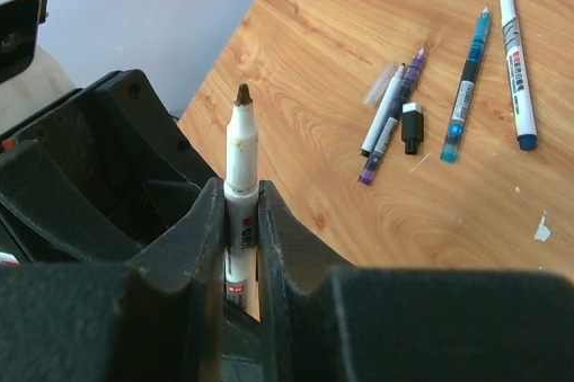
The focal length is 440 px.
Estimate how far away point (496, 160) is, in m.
0.284
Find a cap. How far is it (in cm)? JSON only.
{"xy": [409, 127], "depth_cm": 33.2}
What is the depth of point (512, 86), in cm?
28.3
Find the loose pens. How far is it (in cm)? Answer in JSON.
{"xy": [464, 90], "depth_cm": 31.0}
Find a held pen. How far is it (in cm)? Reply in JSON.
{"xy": [240, 148], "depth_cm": 11.1}
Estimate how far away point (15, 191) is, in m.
0.140
